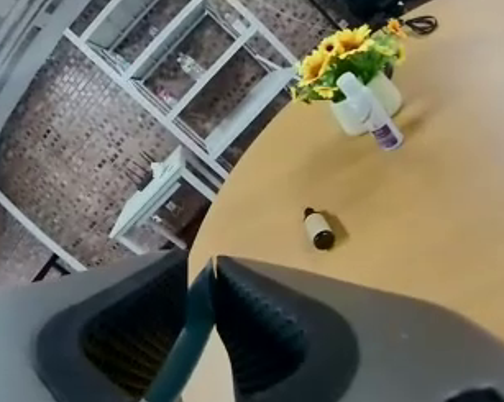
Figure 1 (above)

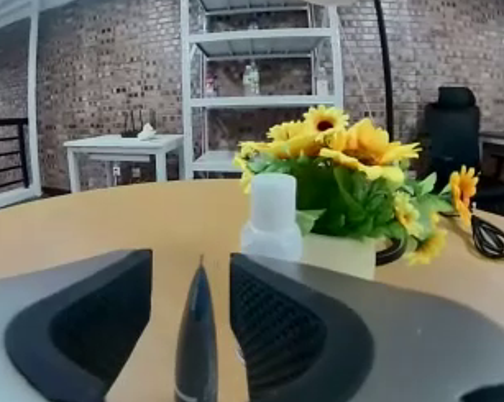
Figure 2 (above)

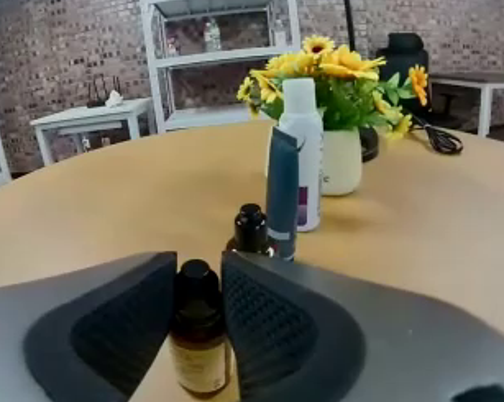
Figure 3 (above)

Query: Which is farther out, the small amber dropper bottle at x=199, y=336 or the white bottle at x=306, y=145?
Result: the white bottle
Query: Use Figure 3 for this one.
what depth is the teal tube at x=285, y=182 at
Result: approx. 0.17 metres
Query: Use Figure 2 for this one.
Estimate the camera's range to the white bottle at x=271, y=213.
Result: approx. 0.15 metres
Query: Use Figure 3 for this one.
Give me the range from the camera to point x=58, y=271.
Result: approx. 0.19 metres
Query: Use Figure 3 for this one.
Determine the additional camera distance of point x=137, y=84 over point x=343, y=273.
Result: approx. 1.75 metres
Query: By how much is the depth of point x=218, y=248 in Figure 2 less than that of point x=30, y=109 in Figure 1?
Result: 1.48 metres
